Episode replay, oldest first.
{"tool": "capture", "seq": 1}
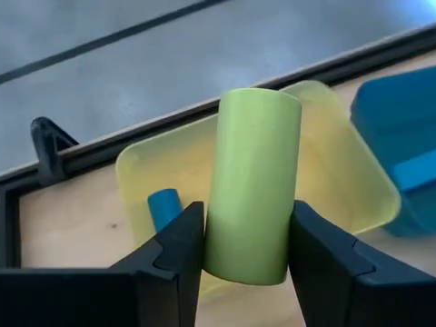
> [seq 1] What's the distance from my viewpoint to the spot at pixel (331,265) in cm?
~6.9 centimeters.
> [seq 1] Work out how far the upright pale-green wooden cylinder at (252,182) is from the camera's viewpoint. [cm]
~9.3 centimeters.
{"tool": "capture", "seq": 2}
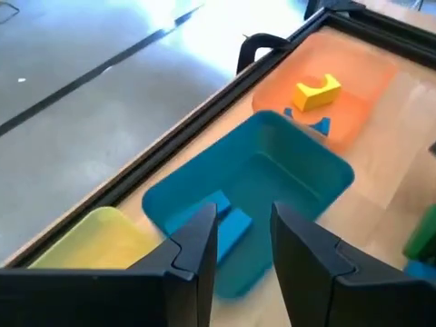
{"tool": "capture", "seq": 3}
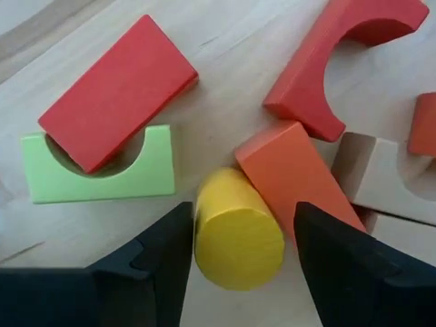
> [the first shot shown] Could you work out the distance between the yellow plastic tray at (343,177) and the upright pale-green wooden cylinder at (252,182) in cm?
~19.8 centimeters.
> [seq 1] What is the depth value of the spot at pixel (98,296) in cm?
~3.5 centimeters.
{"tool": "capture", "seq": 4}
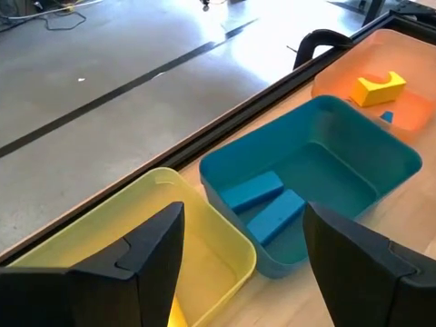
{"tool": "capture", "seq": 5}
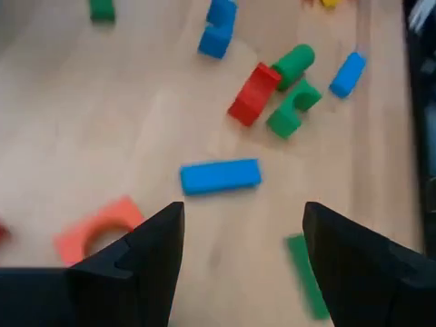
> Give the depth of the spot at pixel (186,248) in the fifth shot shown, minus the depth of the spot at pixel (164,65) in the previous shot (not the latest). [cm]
-167.9 centimeters.
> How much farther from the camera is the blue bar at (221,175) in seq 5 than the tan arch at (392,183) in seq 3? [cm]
14.6 centimeters.
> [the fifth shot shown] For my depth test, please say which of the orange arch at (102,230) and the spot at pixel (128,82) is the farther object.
The spot at pixel (128,82).
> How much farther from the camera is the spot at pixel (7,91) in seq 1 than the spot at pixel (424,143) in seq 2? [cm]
110.1 centimeters.
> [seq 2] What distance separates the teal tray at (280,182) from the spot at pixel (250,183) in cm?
~3.7 centimeters.
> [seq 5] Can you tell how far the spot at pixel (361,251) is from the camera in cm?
~7.0 centimeters.
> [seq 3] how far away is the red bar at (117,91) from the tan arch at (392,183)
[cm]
~11.8 centimeters.
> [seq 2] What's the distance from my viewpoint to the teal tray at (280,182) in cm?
~36.1 centimeters.
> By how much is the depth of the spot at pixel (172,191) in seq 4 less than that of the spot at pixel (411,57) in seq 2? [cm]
22.7 centimeters.
